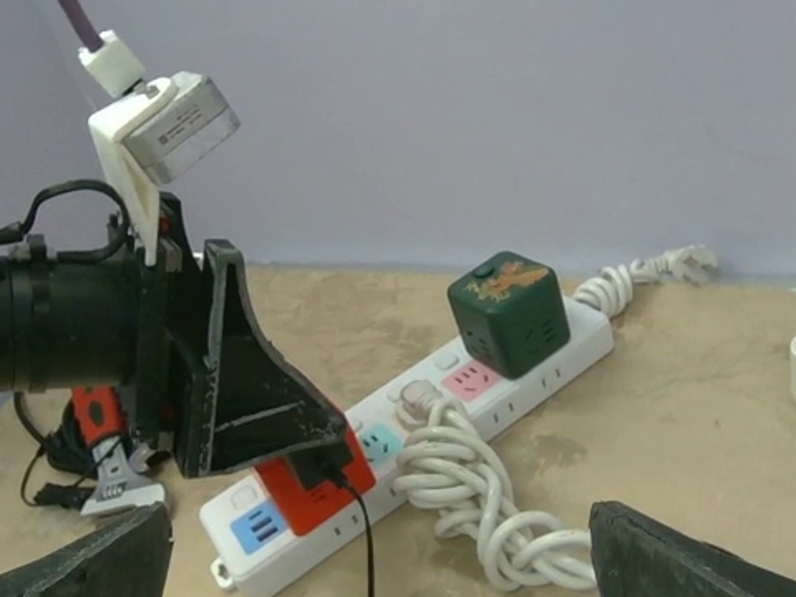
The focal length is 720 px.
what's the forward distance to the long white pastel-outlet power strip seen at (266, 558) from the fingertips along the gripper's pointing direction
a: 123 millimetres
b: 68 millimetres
a
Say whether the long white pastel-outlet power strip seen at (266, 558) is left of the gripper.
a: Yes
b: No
a
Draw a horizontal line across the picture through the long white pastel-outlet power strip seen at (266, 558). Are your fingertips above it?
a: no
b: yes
b
